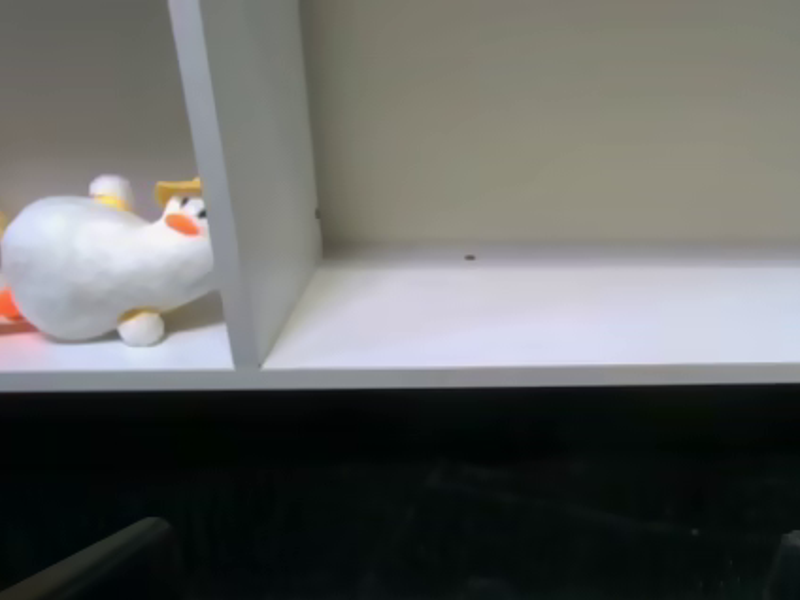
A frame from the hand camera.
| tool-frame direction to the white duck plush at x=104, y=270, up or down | down |
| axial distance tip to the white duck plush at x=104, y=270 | 21.5 centimeters |
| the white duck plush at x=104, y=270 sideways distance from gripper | 19.2 centimeters to the left |
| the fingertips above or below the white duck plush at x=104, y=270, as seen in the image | below |
